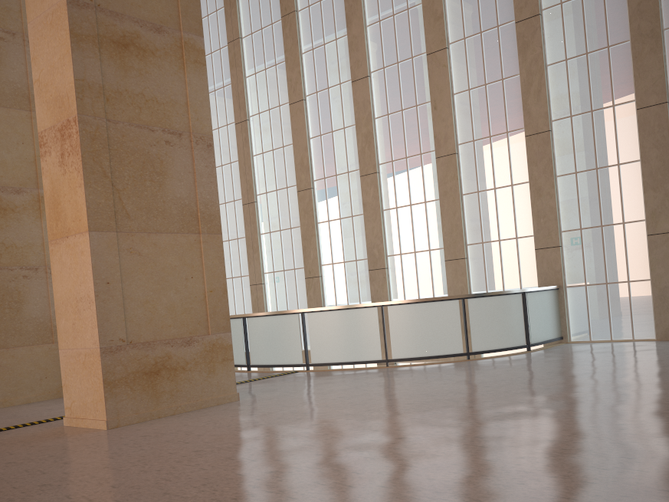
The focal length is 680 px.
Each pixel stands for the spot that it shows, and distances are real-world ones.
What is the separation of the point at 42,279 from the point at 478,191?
13.5 m

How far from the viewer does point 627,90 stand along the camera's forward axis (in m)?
19.4

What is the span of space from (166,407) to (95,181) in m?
4.37

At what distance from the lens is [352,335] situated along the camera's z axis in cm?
1843

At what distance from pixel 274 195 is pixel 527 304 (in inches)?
517

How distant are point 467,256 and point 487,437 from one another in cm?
1463

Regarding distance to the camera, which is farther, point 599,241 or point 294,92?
point 294,92

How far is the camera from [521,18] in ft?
70.1

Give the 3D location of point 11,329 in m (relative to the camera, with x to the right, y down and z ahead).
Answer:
(-8.25, 2.00, 17.37)

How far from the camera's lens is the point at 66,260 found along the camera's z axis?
1263 cm

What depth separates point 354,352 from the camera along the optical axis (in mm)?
18394

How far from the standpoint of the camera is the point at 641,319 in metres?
19.0

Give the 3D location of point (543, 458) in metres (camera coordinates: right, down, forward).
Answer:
(2.25, 2.23, 7.10)

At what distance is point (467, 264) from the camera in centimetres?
2264

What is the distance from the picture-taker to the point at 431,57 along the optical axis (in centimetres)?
2350

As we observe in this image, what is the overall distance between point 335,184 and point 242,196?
5.19m

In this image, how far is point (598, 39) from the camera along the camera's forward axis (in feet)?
65.5

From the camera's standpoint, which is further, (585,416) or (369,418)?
(369,418)

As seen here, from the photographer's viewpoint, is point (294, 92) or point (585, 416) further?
point (294, 92)

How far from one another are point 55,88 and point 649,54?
1518 cm

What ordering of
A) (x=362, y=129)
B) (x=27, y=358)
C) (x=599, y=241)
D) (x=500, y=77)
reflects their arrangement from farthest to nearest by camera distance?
(x=362, y=129) > (x=500, y=77) > (x=599, y=241) > (x=27, y=358)

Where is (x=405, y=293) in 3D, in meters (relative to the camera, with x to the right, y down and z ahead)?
(2.54, 1.52, 24.32)

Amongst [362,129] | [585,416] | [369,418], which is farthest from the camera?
[362,129]
